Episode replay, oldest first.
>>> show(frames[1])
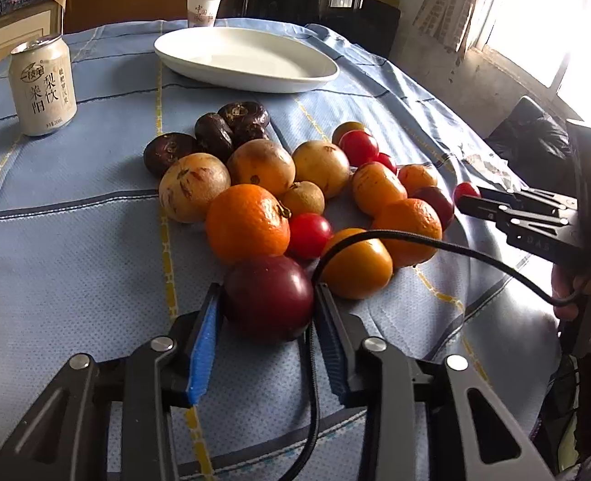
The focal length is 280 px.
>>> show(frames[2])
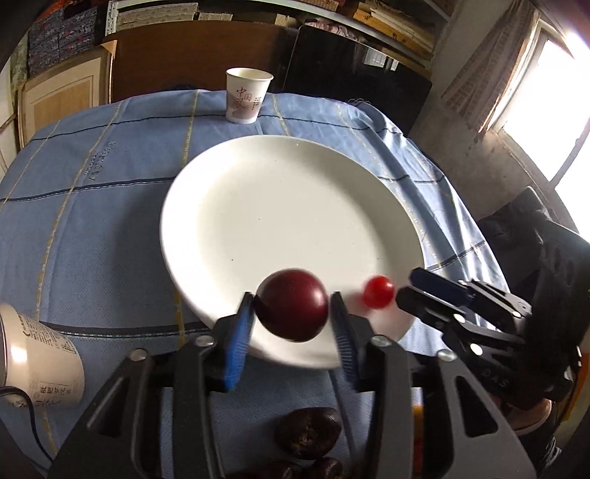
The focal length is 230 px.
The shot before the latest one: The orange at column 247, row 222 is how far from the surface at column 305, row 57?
Approximately 387 millimeters
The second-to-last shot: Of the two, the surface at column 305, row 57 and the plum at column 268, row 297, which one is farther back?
The surface at column 305, row 57
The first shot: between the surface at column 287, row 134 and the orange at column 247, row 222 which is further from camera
The surface at column 287, row 134
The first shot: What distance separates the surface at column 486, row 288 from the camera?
Approximately 180 millimeters
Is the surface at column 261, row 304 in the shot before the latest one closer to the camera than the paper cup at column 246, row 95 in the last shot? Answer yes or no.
Yes
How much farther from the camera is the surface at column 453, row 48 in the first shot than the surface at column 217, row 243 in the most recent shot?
862 millimeters
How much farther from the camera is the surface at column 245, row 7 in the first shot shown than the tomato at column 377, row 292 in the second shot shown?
772 millimeters
